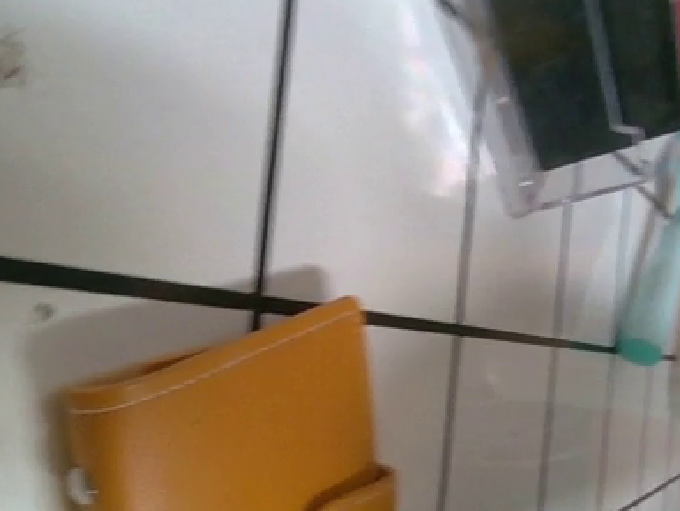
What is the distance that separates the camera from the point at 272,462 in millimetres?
137

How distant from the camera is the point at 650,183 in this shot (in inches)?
17.60

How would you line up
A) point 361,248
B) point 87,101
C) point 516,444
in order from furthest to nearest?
point 516,444 > point 361,248 > point 87,101

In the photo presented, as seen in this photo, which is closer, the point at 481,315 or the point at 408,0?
the point at 408,0

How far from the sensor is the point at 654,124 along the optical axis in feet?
0.804

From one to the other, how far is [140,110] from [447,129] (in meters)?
0.120

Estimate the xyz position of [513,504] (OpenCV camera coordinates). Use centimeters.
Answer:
(7.2, 10.3, 28.0)

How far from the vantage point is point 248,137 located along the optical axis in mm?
152

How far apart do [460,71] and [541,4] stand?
1.22 inches

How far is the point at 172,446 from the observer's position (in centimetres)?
11.8

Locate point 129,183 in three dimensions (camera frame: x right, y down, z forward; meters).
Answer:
(-0.038, -0.013, 0.128)

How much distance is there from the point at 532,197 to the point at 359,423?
15.7cm

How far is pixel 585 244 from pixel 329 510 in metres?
0.241

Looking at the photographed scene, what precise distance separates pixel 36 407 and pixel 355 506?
0.076m

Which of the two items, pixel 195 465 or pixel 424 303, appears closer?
pixel 195 465

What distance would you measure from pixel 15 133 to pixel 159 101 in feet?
0.099

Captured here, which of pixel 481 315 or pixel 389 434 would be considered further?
pixel 481 315

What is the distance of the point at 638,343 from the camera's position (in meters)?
0.389

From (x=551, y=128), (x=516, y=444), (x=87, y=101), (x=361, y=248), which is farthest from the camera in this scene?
(x=516, y=444)

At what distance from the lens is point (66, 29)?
0.117 metres

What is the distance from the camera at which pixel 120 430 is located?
110 mm

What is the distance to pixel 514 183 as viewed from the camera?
10.64 inches

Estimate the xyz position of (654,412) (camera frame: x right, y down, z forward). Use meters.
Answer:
(0.226, 0.113, 0.492)
